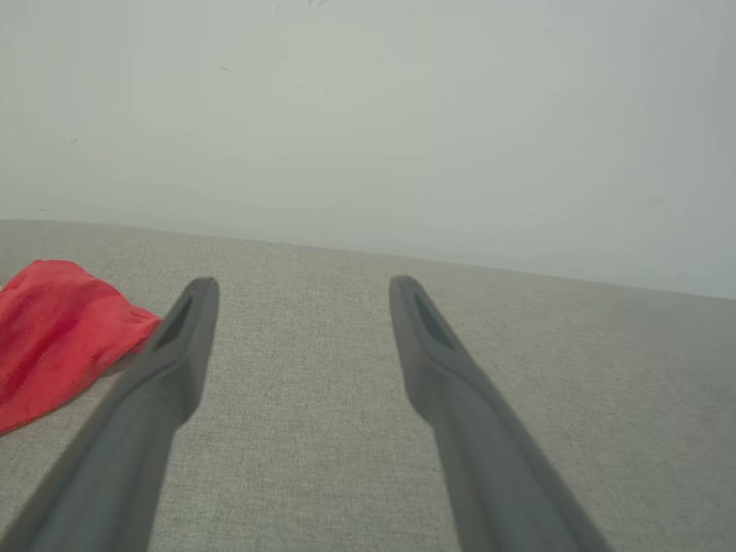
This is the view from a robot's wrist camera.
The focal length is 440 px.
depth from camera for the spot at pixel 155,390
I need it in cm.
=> around 7.1 cm
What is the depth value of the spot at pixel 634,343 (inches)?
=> around 16.3 in
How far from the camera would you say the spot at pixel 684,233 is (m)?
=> around 0.720 m
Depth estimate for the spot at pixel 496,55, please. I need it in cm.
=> around 55.8 cm
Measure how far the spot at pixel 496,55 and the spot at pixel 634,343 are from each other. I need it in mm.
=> around 378 mm
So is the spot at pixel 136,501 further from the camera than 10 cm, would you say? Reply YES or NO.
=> NO
